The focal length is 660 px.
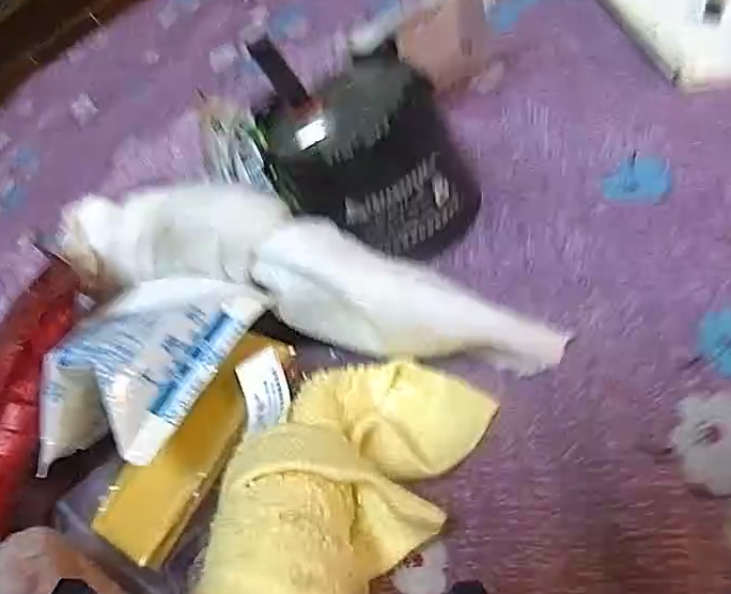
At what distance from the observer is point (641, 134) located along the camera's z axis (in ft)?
0.726

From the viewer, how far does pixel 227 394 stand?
0.193m

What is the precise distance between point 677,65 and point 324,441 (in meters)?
0.199

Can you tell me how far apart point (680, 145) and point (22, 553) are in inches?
9.69

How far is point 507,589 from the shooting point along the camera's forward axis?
143mm

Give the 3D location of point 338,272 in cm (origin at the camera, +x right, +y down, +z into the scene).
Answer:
(-0.7, -0.7, 18.4)

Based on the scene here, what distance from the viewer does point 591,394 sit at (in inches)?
6.60

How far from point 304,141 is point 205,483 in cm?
11.1

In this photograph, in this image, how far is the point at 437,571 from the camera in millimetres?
153

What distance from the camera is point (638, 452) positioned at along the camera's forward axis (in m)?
0.151

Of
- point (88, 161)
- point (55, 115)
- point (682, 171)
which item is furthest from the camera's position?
point (55, 115)

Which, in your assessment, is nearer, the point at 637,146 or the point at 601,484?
the point at 601,484

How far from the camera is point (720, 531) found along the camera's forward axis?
0.423 ft

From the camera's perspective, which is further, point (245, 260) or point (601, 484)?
point (245, 260)

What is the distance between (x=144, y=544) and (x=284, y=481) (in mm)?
60

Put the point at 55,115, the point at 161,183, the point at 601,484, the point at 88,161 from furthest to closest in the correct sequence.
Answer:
the point at 55,115 > the point at 88,161 > the point at 161,183 > the point at 601,484

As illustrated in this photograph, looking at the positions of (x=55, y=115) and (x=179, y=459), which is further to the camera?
(x=55, y=115)

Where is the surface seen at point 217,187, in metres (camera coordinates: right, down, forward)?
(-0.047, -0.037, 0.210)

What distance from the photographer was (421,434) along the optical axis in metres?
0.170

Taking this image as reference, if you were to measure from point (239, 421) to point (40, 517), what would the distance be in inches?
3.37

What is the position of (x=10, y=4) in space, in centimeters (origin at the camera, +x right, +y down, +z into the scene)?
(-69.2, -64.4, 113.3)

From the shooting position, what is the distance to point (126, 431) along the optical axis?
0.168 meters
